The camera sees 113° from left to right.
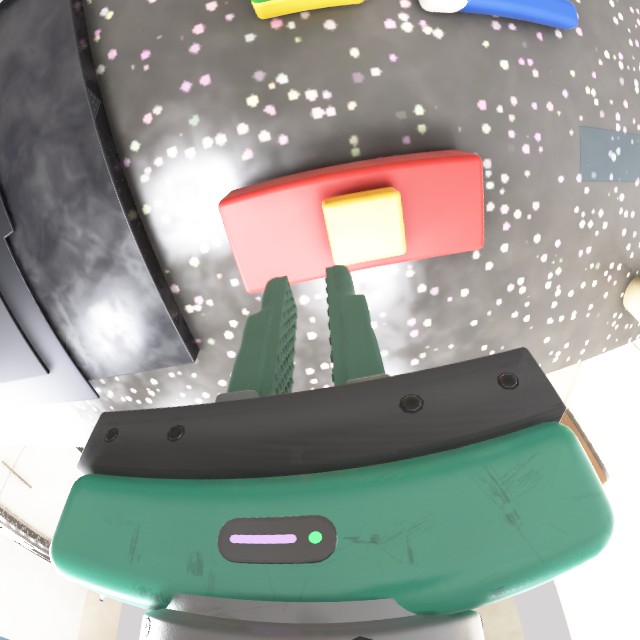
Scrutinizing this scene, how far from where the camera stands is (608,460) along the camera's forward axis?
1.359 metres

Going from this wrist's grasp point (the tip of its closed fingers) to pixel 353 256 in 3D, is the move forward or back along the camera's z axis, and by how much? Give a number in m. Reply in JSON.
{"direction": "forward", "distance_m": 0.056}

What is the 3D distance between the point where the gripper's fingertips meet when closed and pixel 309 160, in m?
0.134

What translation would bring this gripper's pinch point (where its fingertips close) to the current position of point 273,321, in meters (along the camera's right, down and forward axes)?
(-0.013, 0.015, -0.035)

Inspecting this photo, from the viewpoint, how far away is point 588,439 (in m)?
1.598

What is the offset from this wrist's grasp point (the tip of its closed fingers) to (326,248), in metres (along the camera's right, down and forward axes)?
(0.009, -0.036, 0.071)

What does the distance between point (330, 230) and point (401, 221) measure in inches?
1.82

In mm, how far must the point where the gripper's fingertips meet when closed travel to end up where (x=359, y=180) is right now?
94

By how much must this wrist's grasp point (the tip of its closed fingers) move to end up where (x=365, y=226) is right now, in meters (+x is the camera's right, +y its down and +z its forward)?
(0.033, -0.045, 0.045)

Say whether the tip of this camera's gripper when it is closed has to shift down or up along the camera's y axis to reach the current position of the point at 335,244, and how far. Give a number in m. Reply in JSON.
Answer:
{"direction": "up", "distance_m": 0.034}

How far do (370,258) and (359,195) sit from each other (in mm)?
43

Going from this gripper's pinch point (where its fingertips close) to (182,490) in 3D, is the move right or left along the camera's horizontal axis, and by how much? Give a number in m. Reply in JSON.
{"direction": "left", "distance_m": 0.021}

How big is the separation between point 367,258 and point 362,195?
0.138ft

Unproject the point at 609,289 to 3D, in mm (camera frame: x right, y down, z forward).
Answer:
(382, -40, 305)

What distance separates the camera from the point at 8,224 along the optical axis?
0.200 m

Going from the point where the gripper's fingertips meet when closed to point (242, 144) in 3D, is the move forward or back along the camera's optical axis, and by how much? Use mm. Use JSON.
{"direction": "forward", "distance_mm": 67}

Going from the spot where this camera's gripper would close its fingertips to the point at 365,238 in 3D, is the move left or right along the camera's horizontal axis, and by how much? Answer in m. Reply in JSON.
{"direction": "right", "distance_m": 0.034}

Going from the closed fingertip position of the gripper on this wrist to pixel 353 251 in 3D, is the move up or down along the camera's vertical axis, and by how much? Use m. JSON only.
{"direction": "up", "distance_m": 0.030}

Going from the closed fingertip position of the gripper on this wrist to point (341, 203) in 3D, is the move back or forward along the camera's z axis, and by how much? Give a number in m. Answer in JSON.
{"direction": "forward", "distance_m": 0.037}

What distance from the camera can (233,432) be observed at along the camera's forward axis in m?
0.062
